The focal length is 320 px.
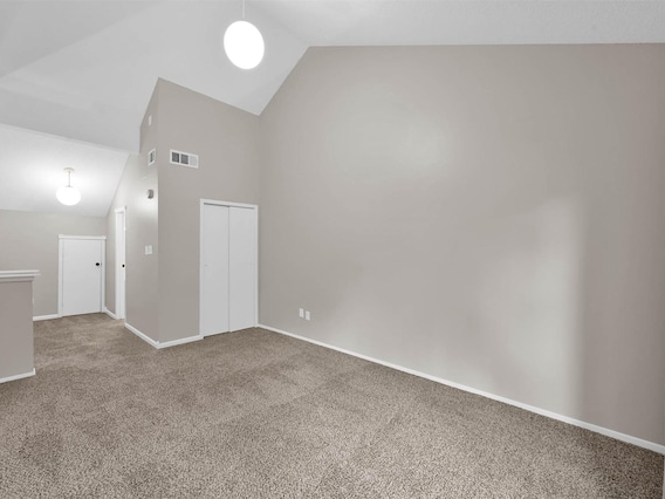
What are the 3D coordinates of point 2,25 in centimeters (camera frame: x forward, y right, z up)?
(275, -296, 201)

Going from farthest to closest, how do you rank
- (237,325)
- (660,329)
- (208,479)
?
1. (237,325)
2. (660,329)
3. (208,479)

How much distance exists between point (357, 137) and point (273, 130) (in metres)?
1.63

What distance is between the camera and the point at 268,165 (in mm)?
4901

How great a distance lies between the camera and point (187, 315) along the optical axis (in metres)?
4.25

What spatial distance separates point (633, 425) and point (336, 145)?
143 inches

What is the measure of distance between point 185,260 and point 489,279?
3.62 meters

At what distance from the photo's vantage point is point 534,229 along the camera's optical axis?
8.79 feet

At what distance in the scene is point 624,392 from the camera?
2.37 m

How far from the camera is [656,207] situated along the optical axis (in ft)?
7.43

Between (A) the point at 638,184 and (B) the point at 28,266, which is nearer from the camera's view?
(A) the point at 638,184

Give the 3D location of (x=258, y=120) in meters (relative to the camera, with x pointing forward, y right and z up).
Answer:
(5.07, -1.19, 2.06)

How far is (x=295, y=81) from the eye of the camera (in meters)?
4.47

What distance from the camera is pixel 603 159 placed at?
2426mm

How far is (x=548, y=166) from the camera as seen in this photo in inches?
103

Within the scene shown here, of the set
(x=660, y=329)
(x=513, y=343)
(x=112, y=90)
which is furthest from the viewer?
(x=112, y=90)

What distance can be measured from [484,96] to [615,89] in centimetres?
88

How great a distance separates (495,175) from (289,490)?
9.17ft

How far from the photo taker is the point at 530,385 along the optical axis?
271cm

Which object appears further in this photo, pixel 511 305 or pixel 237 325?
pixel 237 325

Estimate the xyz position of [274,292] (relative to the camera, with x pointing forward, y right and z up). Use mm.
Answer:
(4845, -891, -645)

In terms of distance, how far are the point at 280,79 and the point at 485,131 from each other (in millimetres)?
3011

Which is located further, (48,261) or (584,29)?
(48,261)
